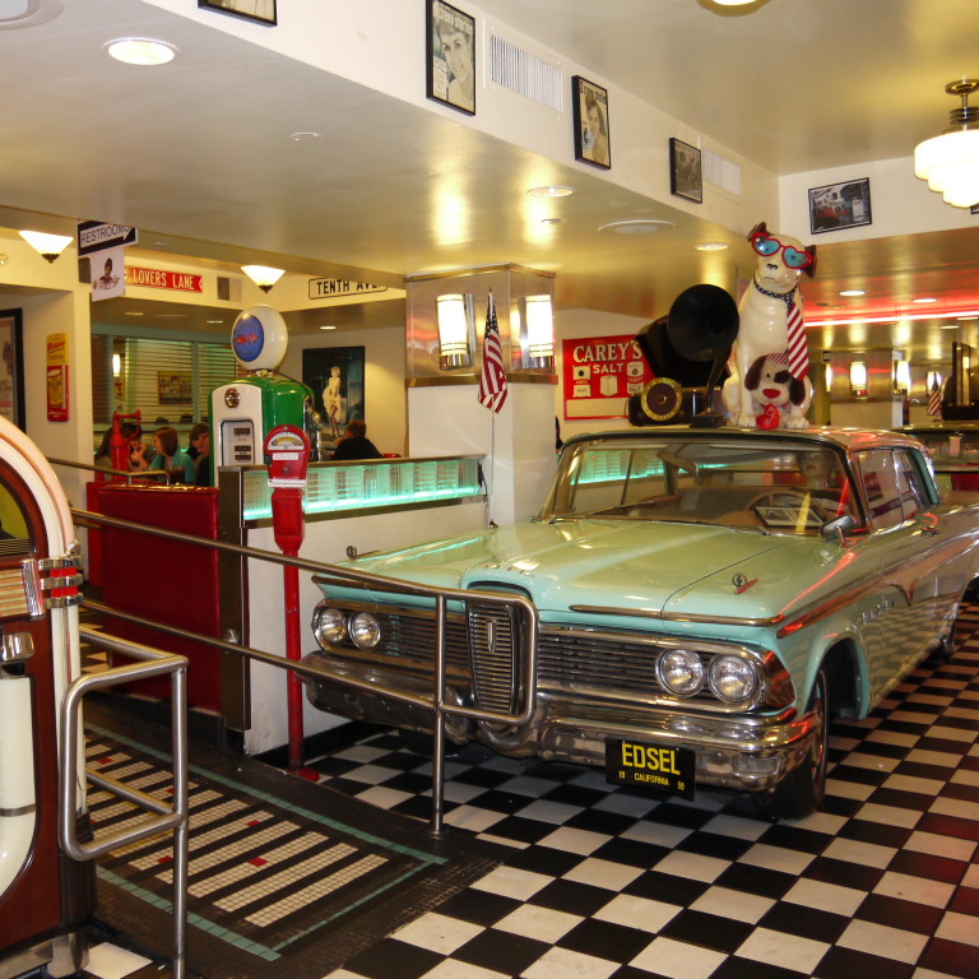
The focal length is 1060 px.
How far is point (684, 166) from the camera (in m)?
4.328
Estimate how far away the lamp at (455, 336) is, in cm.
564.7
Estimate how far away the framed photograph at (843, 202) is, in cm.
516.3
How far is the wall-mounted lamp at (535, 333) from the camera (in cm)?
561.9
